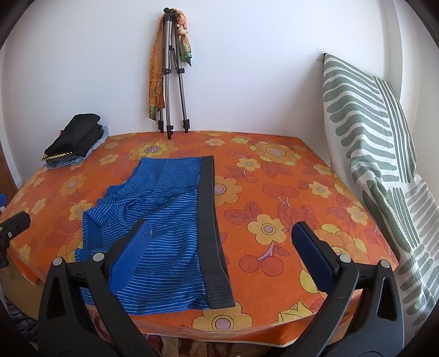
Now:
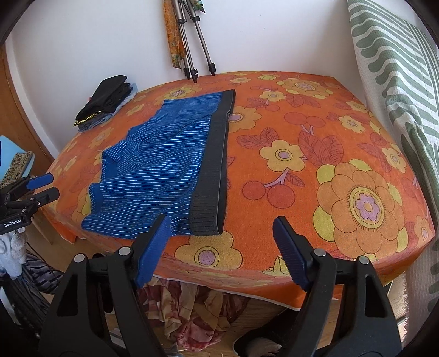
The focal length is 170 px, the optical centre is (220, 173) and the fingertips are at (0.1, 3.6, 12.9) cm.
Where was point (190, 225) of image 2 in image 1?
[209, 302]
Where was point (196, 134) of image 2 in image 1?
[185, 207]
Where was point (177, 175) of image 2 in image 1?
[176, 252]
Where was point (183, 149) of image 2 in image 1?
[175, 223]
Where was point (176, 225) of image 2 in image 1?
[191, 302]
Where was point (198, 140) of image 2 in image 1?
[188, 214]
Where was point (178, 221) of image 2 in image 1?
[193, 299]
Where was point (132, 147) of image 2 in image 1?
[117, 212]
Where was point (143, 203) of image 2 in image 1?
[146, 280]
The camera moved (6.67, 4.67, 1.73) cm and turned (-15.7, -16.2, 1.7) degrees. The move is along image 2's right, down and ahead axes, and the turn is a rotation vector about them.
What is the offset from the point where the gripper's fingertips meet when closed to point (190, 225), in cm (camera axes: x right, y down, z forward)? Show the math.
Match in image 1: (209, 302)
Lens distortion: large, but it mostly cancels out here
Without the rotation = (209, 302) rotated by (15.7, 16.2, -1.7) degrees = (259, 241)
Parallax in x = 259 - 190 = 69 px
Pixels from centre = 259 - 220 = 39 px
Depth = (focal length · move right - pixels from centre · move ahead) / parallax = (170 · 6.67 - 39 · 1.73) / 69 = (1133.9 - 67.47) / 69 = 1066.43 / 69 = 15.5 cm
Right of the camera ≈ -2.8 cm
Down from the camera ≈ 5.0 cm
Offset = (right, down, depth) - fingertips = (-2.8, 5.0, 15.5) - (0.1, 3.6, 12.9) = (-2.9, 1.4, 2.6) cm
Is that point where the fingertips would close? no
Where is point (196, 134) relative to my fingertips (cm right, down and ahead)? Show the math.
Match in image 1: (185, 207)
Lens distortion: small
Without the rotation = (185, 207) rotated by (15.7, 16.2, -1.7) degrees = (234, 160)
Parallax in x = 234 - 196 = 38 px
Pixels from centre = 234 - 220 = 14 px
Depth = (focal length · move right - pixels from centre · move ahead) / parallax = (170 · 6.67 - 14 · 1.73) / 38 = (1133.9 - 24.22) / 38 = 1109.68 / 38 = 29.2 cm
Right of the camera ≈ -4.2 cm
Down from the camera ≈ -6.9 cm
Offset = (right, down, depth) - fingertips = (-4.2, -6.9, 29.2) - (0.1, 3.6, 12.9) = (-4.3, -10.5, 16.3) cm
Is that point where the fingertips would close? no
